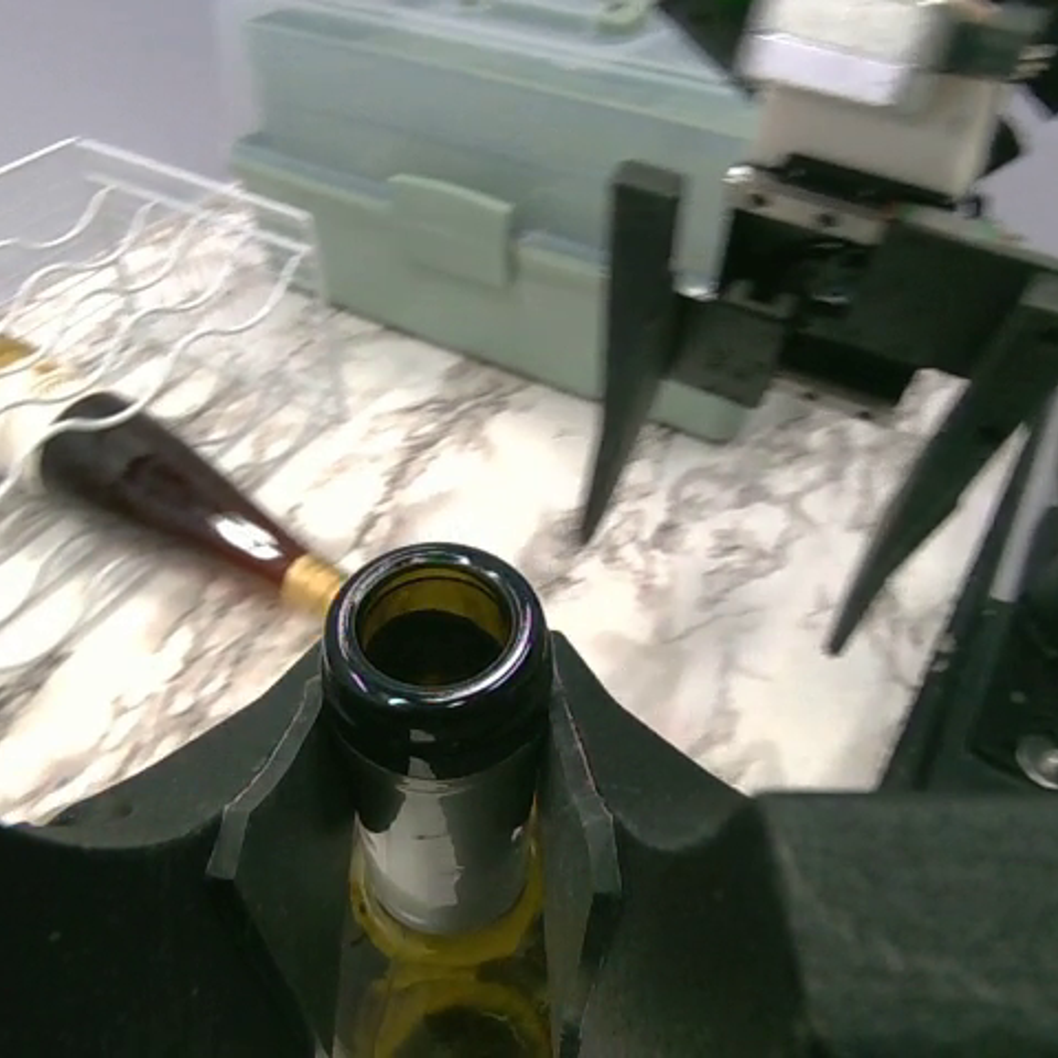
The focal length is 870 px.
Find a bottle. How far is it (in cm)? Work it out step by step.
Position in the image: (131, 468)
Edge pixels: (112, 512), (161, 426)
Size in pixels = √((161 - 112)² + (512 - 426)²) = 99 px
True size ≈ 5.5 cm
Depth = focal length · true size / size in pixels = 870 · 5.5 / 99 = 48.3 cm
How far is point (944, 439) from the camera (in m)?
0.249
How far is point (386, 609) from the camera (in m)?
0.123
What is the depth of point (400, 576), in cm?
12.3
